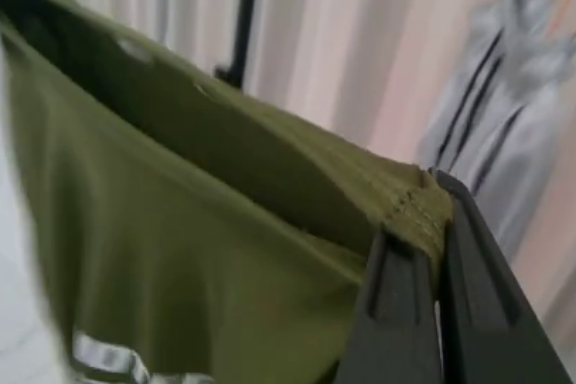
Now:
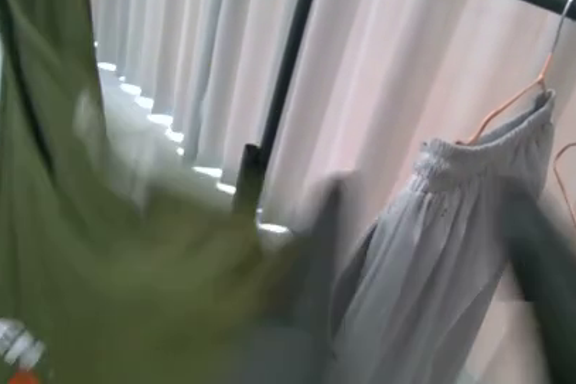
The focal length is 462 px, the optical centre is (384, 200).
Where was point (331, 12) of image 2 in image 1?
out of view
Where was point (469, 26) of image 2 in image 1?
out of view
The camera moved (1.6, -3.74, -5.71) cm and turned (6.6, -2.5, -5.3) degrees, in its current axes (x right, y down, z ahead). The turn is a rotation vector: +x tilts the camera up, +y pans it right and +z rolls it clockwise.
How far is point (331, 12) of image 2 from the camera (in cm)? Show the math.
In image 1: out of view, so can't triangulate
Depth by eye ≈ 161.2 cm
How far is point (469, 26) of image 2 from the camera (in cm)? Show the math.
In image 1: out of view, so can't triangulate
Depth by eye ≈ 129.2 cm
